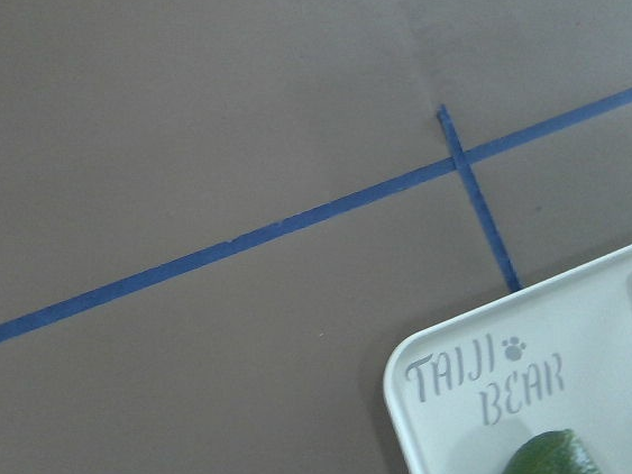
<question>If you stretched a string from the spot at pixel (x=100, y=139) straight to the spot at pixel (x=259, y=137), how long would it be (cm)?</question>
<answer>9.9</answer>
<question>Quick one: depth of the spot at pixel (x=53, y=184) (cm)?</question>
<answer>31.4</answer>
<question>I'd like the distance from the camera to the spot at pixel (x=611, y=291). Answer in cm.</question>
<answer>36.8</answer>
<question>What's the depth to the spot at pixel (x=459, y=183) (cm)?</question>
<answer>36.3</answer>
<question>Tell me the distance from the camera to the spot at pixel (x=100, y=139). Answer in cm.</question>
<answer>32.4</answer>
<question>Could you estimate how far the spot at pixel (x=381, y=435) is from the camera (cm)?</question>
<answer>32.4</answer>
<question>Tell me if the spot at pixel (x=259, y=137) is nearer to the camera than 50 centimeters. Write 1 for yes and 0 for no.</question>
<answer>1</answer>
